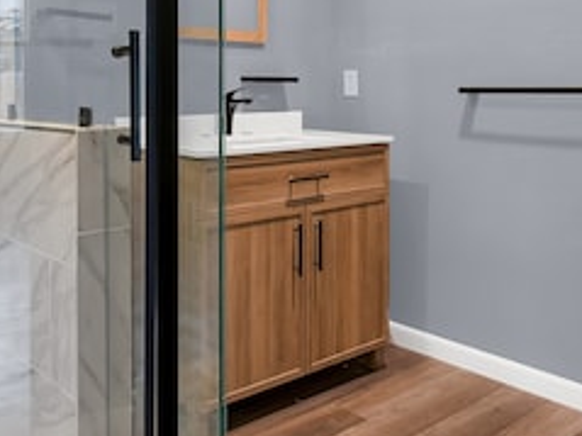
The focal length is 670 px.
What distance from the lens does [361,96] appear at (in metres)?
2.80

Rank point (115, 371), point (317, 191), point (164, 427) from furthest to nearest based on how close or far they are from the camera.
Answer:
point (317, 191), point (115, 371), point (164, 427)

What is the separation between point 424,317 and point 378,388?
41 cm

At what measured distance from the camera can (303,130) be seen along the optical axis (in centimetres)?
278

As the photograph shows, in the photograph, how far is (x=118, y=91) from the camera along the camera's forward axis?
3.82ft

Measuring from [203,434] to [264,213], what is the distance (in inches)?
39.0

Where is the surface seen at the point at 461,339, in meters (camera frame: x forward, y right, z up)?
(2.68, 0.61, -0.42)

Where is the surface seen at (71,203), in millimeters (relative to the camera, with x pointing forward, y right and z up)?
(1456, -493, 36)

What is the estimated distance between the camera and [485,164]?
2492 millimetres

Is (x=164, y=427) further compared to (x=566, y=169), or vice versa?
(x=566, y=169)

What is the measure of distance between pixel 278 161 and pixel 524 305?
3.38 ft

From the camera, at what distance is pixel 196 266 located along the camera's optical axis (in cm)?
108

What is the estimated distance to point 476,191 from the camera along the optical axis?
8.32 ft

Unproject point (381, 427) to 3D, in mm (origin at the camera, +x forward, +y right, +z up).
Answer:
(2221, 256, -612)

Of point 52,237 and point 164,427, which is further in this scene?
point 52,237

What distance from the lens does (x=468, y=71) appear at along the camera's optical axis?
2474 millimetres

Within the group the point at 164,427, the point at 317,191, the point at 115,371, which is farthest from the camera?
the point at 317,191

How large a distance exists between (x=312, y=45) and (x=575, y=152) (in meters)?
1.10

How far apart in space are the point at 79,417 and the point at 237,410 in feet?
2.81

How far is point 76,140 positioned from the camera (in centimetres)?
140

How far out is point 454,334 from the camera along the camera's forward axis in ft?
8.84

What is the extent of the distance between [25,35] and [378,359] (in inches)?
68.3
